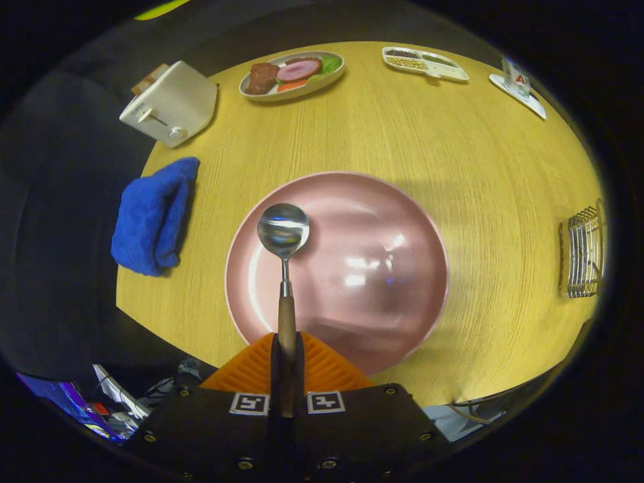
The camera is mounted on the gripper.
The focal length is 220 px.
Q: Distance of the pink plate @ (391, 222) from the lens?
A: 191 millimetres.
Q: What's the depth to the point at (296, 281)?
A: 210 millimetres or so.
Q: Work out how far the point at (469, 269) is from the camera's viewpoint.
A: Estimated at 171 millimetres.
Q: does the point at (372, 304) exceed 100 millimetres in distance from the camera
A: Yep.
